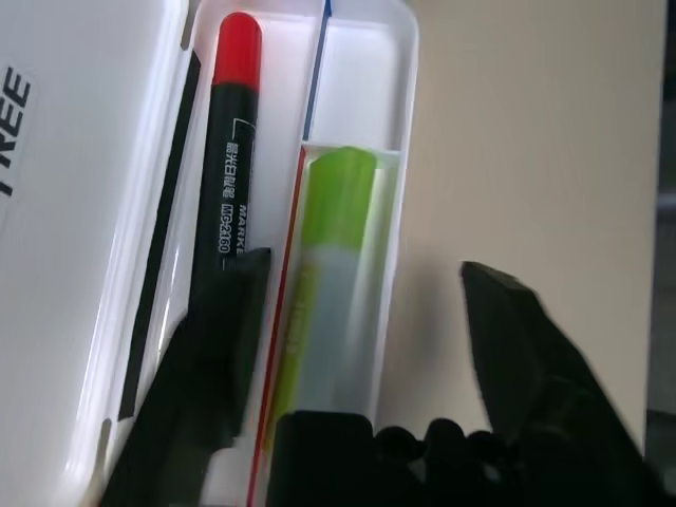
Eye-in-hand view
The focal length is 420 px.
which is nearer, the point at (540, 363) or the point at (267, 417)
point at (540, 363)
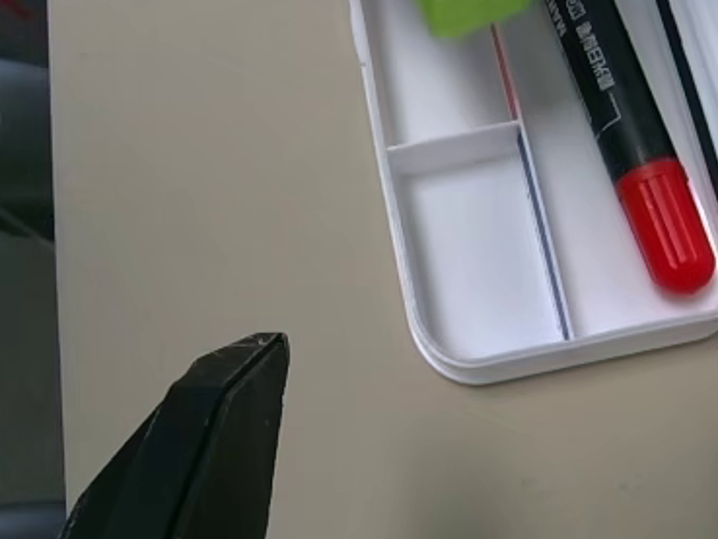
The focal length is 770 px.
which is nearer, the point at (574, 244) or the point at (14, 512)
point at (574, 244)
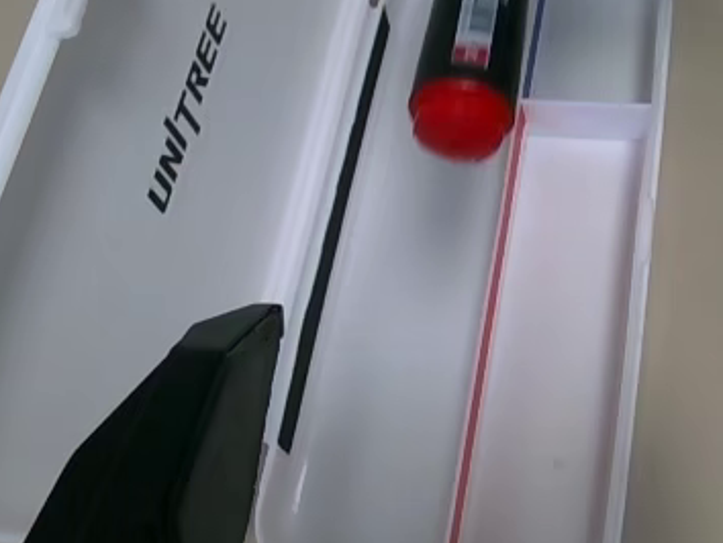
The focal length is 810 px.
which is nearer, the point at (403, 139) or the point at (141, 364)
point at (141, 364)
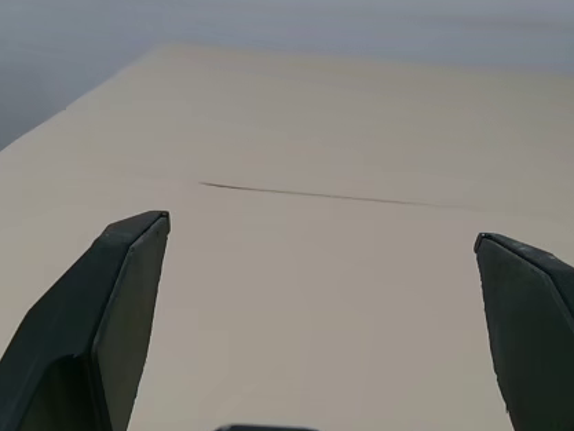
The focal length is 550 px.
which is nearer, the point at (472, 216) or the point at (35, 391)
point at (35, 391)
